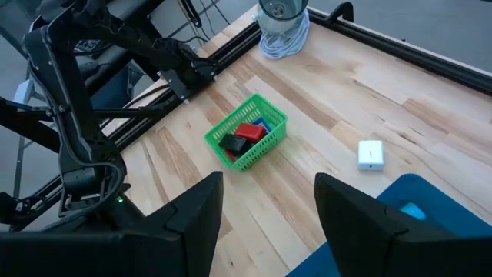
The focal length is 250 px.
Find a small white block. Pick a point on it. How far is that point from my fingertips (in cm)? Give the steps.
Where the fingertips would meet: at (270, 182), depth ≈ 10.9 cm
Small white block: at (371, 156), depth ≈ 41.3 cm
Ahead = object depth − fingertip depth = 41.3 − 10.9 = 30.4 cm
Right of the fingertips ≈ 19.8 cm
Down from the fingertips ≈ 1.0 cm
Straight-line distance = √(ahead² + right² + down²) = √(30.4² + 19.8² + 1.0²) = 36.3 cm
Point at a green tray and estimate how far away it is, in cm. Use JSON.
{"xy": [257, 108], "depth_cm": 56.5}
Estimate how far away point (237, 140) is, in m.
0.524
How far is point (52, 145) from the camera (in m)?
0.598
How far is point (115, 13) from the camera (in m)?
0.949
